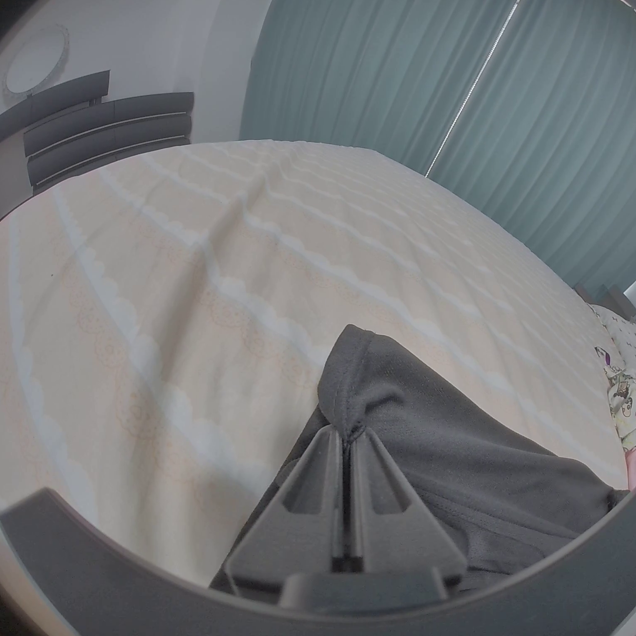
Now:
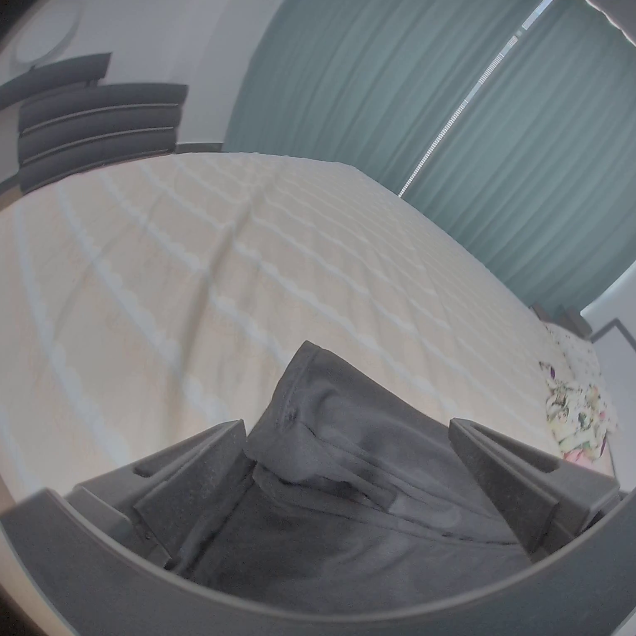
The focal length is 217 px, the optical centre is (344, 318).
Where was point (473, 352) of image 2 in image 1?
[540, 338]
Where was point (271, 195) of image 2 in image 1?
[290, 172]
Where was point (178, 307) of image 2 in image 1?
[166, 294]
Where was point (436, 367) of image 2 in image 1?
[509, 358]
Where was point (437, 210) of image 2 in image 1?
[466, 190]
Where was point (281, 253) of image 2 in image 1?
[305, 225]
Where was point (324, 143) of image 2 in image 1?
[340, 132]
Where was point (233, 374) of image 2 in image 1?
[238, 385]
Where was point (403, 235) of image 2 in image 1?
[440, 211]
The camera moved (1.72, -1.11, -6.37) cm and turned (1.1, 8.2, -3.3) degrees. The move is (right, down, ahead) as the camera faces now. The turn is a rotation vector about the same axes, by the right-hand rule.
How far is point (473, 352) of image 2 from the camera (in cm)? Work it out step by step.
Match in image 1: (540, 338)
Lens distortion: too large to triangulate
Depth by eye ≈ 36.3 cm
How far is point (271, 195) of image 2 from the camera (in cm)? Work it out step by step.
Match in image 1: (290, 172)
Lens distortion: too large to triangulate
Depth by eye ≈ 37.8 cm
